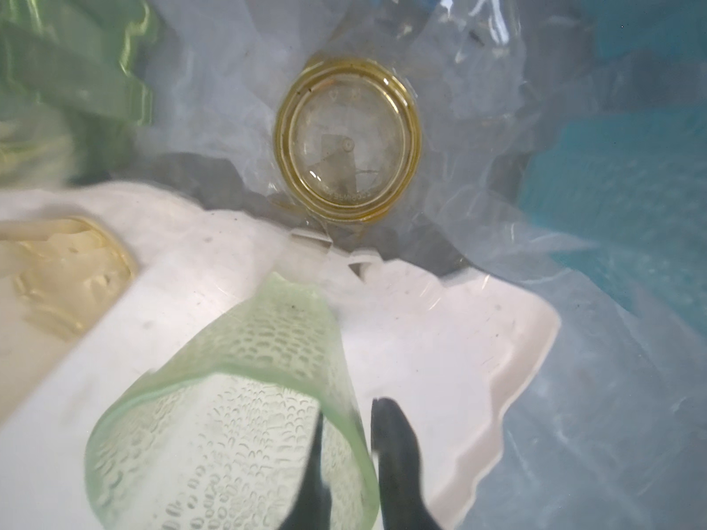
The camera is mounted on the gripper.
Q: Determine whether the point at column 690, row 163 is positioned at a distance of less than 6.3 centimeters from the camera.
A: Nope.
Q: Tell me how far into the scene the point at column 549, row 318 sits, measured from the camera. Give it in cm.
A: 16.1 centimeters or so.
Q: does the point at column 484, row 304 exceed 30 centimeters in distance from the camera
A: Nope.
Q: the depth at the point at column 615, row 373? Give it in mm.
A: 176 millimeters from the camera.
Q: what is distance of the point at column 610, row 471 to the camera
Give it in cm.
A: Looks like 20.0 centimeters.
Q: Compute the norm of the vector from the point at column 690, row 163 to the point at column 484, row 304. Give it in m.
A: Just about 0.119 meters.
